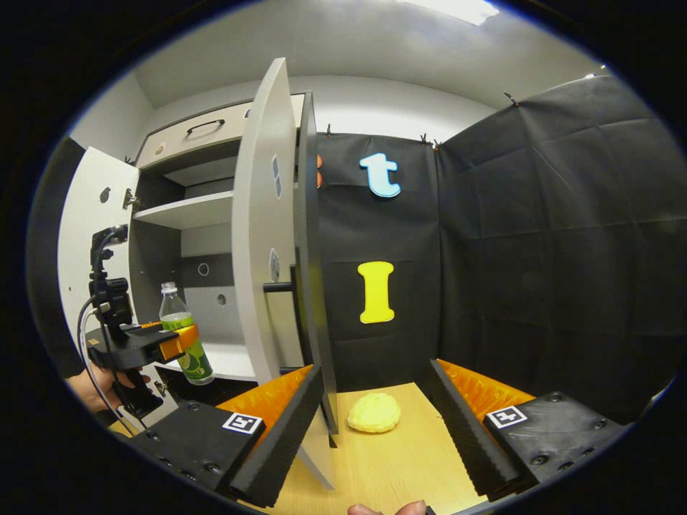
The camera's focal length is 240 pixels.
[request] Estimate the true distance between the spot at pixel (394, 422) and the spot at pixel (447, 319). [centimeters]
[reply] 69.5 cm.
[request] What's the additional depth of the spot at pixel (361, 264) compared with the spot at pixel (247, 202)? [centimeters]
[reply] 88.4 cm.
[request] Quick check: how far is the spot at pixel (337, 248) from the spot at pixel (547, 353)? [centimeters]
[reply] 100.7 cm.
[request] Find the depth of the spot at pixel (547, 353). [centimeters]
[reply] 48.8 cm.
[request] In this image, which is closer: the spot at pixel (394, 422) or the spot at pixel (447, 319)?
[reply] The spot at pixel (394, 422).
